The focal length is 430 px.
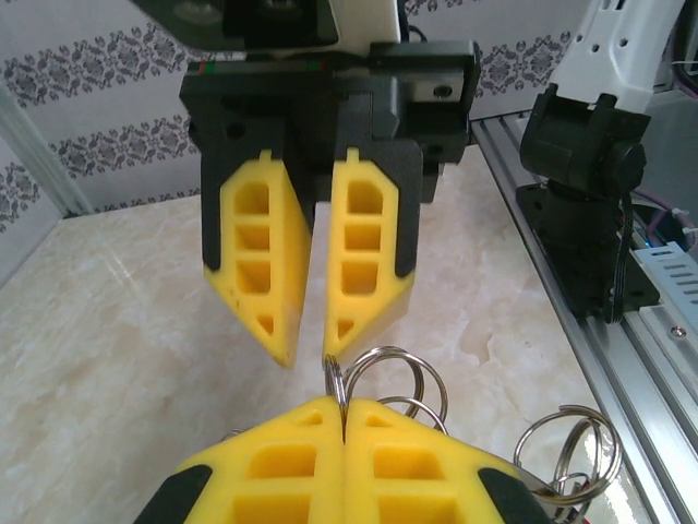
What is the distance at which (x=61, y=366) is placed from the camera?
46.3cm

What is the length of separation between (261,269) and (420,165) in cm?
5.6

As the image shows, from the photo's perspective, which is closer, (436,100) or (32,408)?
(436,100)

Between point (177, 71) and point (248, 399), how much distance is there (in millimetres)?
520

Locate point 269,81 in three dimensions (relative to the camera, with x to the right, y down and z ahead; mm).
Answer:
(-22, -57, 133)

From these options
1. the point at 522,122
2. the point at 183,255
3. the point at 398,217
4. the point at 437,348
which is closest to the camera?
the point at 398,217

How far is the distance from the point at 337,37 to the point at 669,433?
326 millimetres

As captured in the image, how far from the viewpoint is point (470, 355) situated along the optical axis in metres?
0.364

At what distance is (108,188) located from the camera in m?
0.790

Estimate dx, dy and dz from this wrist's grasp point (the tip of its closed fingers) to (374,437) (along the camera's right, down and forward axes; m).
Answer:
(0.005, -0.005, -0.020)

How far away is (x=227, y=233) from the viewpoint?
129mm

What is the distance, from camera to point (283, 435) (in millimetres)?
74

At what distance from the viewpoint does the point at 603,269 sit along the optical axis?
38.4 centimetres

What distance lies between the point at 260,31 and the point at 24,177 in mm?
803

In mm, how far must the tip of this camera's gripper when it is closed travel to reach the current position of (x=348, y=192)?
64

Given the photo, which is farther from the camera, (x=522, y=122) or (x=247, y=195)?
(x=522, y=122)

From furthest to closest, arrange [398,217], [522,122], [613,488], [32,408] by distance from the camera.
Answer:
1. [522,122]
2. [32,408]
3. [613,488]
4. [398,217]

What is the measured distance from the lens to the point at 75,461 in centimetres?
37.0

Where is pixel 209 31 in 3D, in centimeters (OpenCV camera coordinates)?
(-3.6, -6.4, 11.6)

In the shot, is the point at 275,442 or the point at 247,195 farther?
the point at 247,195

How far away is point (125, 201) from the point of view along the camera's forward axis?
2.648 feet

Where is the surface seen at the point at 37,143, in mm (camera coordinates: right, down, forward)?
(-520, -208, 725)

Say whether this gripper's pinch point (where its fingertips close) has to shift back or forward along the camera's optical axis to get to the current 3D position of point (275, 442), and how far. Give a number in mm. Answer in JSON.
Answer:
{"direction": "back", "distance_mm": 22}

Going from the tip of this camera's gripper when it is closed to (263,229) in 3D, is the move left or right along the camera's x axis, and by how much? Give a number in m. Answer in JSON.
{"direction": "left", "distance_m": 0.025}

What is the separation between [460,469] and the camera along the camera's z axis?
0.209 ft

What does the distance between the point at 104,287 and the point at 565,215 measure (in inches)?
21.58

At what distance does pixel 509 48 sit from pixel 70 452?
71.2cm
